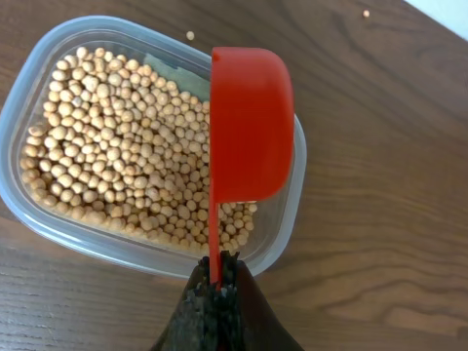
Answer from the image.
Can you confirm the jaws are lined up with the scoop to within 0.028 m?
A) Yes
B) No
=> B
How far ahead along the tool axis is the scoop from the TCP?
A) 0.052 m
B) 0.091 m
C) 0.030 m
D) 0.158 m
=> C
